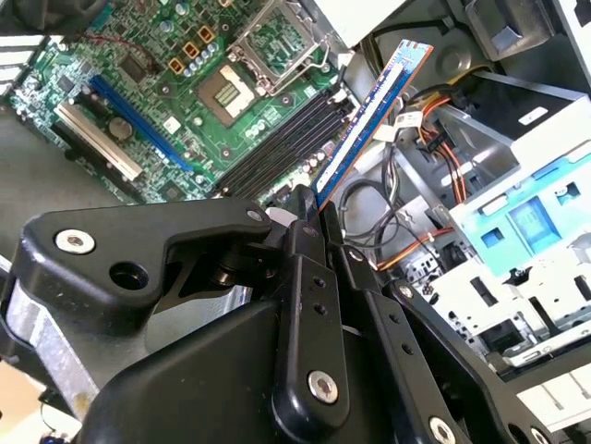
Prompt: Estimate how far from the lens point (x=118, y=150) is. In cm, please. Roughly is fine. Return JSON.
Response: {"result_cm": 34}

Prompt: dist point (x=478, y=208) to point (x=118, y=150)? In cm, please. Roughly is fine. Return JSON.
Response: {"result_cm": 31}

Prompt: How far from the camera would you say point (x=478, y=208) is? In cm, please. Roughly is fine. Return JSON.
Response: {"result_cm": 21}

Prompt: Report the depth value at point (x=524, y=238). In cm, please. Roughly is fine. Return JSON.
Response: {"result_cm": 21}

